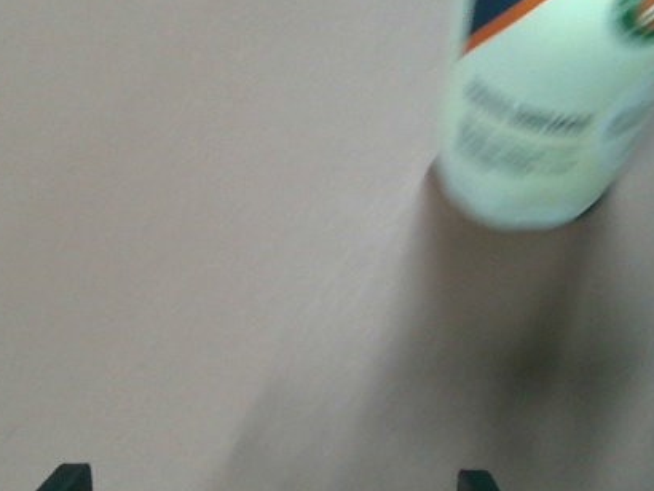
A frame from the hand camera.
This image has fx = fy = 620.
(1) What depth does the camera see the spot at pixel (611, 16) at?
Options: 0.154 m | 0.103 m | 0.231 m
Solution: 0.154 m
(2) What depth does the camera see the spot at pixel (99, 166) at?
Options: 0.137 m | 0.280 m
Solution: 0.280 m
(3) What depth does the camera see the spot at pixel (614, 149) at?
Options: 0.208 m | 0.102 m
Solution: 0.208 m
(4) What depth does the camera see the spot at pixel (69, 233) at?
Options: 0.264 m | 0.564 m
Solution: 0.264 m
